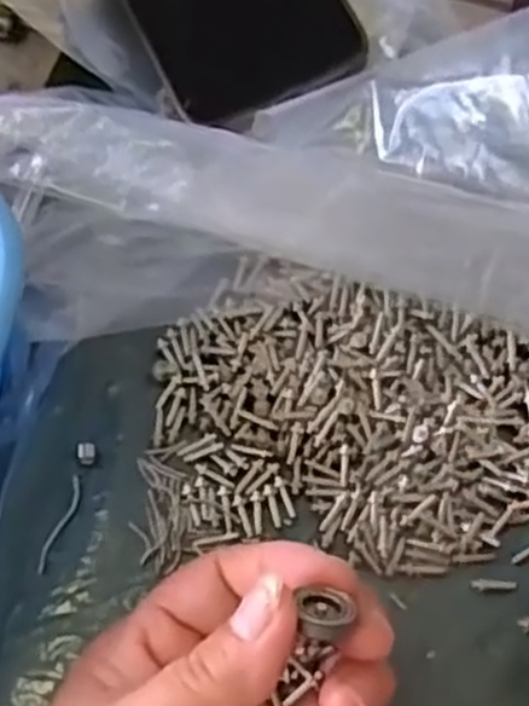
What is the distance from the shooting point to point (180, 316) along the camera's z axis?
0.34 metres

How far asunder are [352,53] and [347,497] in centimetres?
17.3

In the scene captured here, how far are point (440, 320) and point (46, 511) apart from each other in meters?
0.16

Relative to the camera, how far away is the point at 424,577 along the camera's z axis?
299mm

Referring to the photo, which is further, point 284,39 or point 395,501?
point 284,39

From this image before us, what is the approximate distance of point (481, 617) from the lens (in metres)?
0.29

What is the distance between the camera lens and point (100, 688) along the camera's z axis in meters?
0.24

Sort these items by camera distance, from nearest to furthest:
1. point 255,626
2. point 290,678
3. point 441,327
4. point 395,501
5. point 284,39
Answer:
point 255,626 → point 290,678 → point 395,501 → point 441,327 → point 284,39

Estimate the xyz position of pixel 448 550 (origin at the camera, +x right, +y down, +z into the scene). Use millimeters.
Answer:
(61, 66, 302)

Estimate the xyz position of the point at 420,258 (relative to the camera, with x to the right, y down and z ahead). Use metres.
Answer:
(0.057, -0.034, 0.348)

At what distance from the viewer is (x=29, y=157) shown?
302 mm

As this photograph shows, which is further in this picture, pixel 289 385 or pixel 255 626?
pixel 289 385

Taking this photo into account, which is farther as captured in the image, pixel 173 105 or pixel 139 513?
pixel 173 105

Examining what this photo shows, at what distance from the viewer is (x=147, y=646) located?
0.25 m

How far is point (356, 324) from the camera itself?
0.34m

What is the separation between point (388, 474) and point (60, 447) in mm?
112

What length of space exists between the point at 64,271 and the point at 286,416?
9.5cm

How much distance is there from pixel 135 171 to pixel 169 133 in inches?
0.61

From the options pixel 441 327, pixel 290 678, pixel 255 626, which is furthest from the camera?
pixel 441 327

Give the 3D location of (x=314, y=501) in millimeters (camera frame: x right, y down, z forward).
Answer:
(17, 50, 308)

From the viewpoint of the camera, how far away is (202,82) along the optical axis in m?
0.37

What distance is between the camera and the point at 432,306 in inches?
13.51

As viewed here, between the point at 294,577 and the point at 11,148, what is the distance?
16.3 cm
